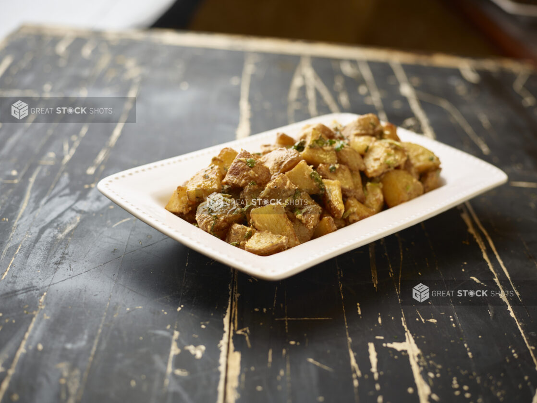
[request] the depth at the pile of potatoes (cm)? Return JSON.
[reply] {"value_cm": 57.1}
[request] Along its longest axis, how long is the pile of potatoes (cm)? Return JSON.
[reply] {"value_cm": 22.3}
